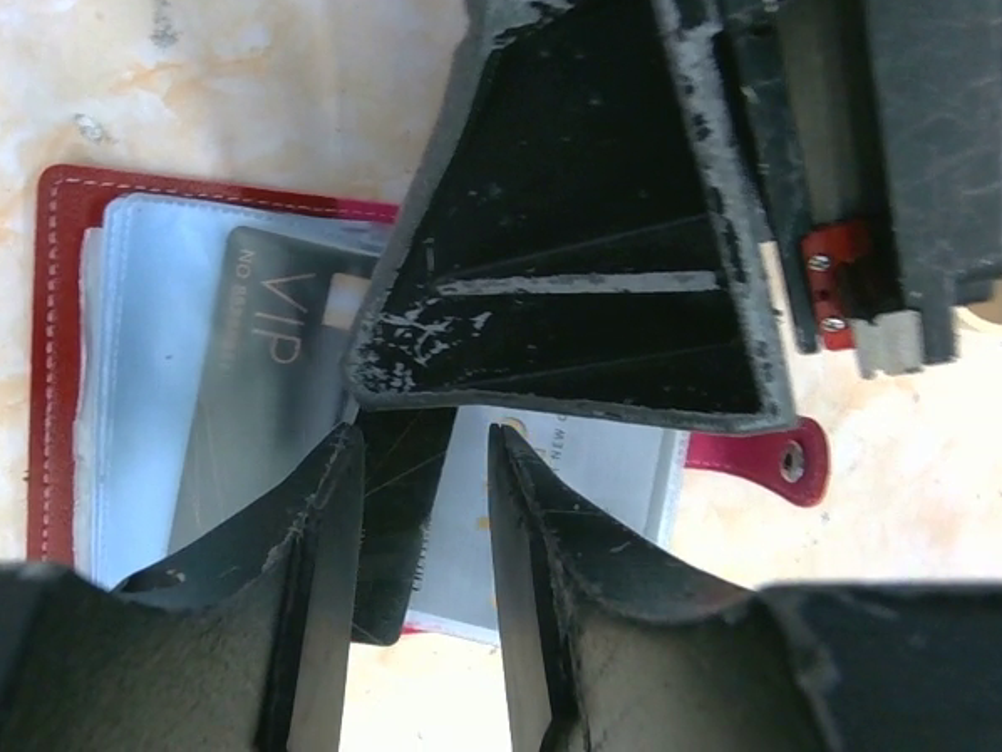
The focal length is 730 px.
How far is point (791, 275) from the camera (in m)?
0.092
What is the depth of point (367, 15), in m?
0.157
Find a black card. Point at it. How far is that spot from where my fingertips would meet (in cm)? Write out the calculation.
Where the fingertips would meet: pixel (424, 444), depth: about 14.9 cm
Black card: pixel (272, 401), depth: about 15.6 cm
Ahead = object depth - fingertip depth = 15.6 - 14.9 = 0.7 cm
Right of the fingertips: about -3.3 cm
Down from the fingertips: about -0.8 cm
Distance = sqrt(ahead^2 + right^2 + down^2) = sqrt(0.7^2 + (-3.3)^2 + (-0.8)^2) = 3.5 cm
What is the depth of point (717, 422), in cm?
9.7
